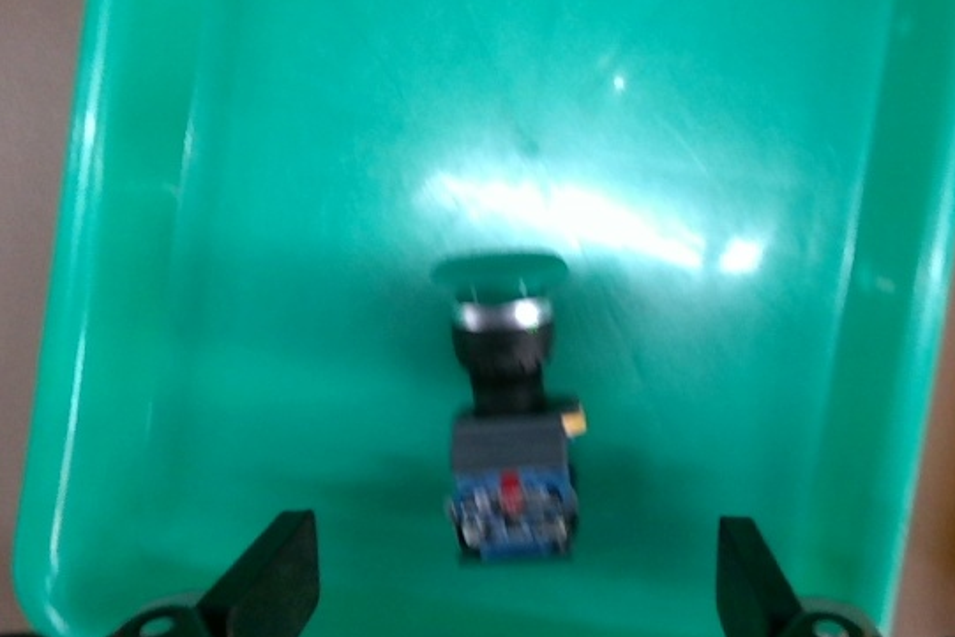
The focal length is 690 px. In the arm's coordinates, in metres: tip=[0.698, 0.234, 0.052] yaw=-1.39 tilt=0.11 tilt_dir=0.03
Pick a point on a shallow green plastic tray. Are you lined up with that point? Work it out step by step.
Shallow green plastic tray: at (849, 212)
Spot straight below the gripper: (528, 497)
Error right in the picture ≈ 0.103 m
Error up in the picture ≈ 0.081 m
Picture right, in the arm's axes = (cos(yaw), sin(yaw)) = (cos(-1.39), sin(-1.39)) = (0.180, -0.984)
Picture up, in the arm's axes = (-sin(yaw), cos(yaw)) = (0.984, 0.180)
Move = error right × picture right + error up × picture up = 0.103 × (0.180, -0.984) + 0.081 × (0.984, 0.180) = (0.098, -0.087) m
Goal = tip + move = (0.698, 0.234) + (0.098, -0.087) = (0.796, 0.147) m
Distance to move = √(0.098² + (-0.087)²) = 0.131 m
Lined up (within 0.02 m)? 0.131 ≥ 0.02, so no
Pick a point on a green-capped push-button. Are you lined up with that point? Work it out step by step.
Green-capped push-button: at (509, 426)
Spot straight below the gripper: (528, 497)
Error right in the picture ≈ -0.004 m
Error up in the picture ≈ 0.020 m
Picture right, in the arm's axes = (cos(yaw), sin(yaw)) = (cos(-1.39), sin(-1.39)) = (0.180, -0.984)
Picture up, in the arm's axes = (-sin(yaw), cos(yaw)) = (0.984, 0.180)
Move = error right × picture right + error up × picture up = -0.004 × (0.180, -0.984) + 0.020 × (0.984, 0.180) = (0.019, 0.008) m
Goal = tip + move = (0.698, 0.234) + (0.019, 0.008) = (0.717, 0.242) m
Distance to move = √(0.019² + 0.008²) = 0.021 m
Lined up (within 0.02 m)? 0.021 ≥ 0.02, so no
